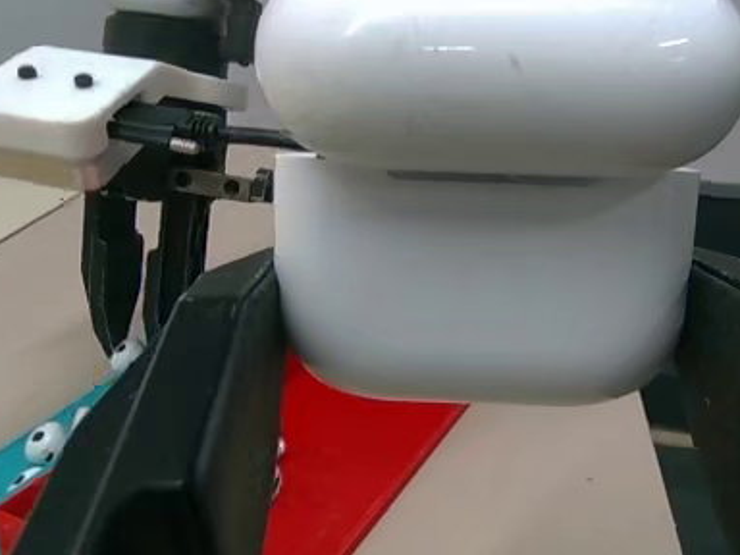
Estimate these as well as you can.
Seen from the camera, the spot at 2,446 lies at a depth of 0.28 meters.
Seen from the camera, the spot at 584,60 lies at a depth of 0.07 meters.
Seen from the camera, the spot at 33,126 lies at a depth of 0.21 meters.
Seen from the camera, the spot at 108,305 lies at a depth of 0.30 meters.
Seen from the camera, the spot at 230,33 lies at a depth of 0.29 meters.
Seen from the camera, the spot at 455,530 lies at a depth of 0.22 meters.
